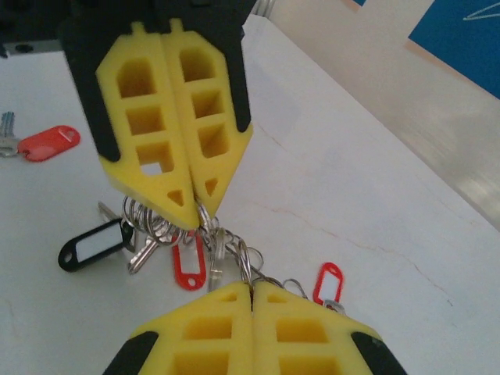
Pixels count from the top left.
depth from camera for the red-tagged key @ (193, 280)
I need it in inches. 8.3
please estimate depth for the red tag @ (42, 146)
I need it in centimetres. 23.3
